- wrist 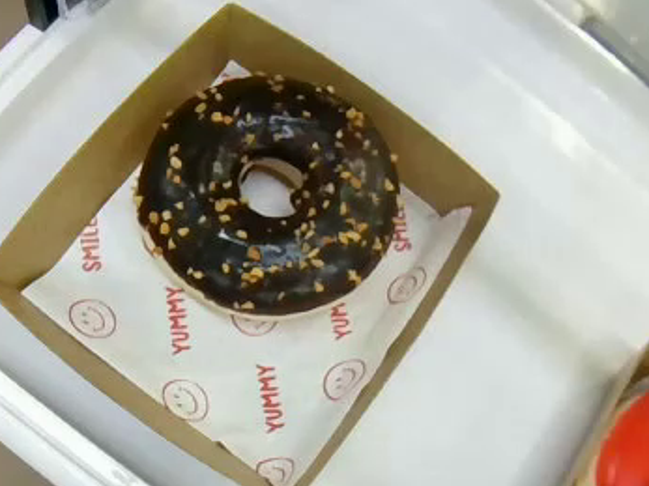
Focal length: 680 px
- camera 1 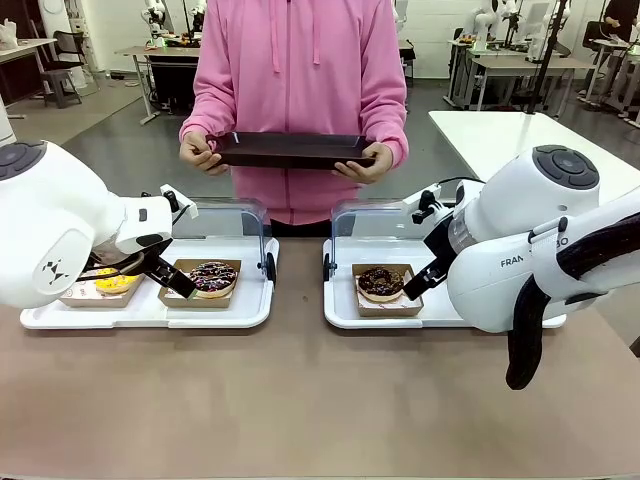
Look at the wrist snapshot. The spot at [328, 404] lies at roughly 236 mm from the camera.
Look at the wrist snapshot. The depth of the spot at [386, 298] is 256 mm.
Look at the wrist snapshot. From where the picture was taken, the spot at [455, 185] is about 261 mm away.
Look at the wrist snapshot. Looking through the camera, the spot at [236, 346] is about 244 mm away.
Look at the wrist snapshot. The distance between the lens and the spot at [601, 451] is 234 mm.
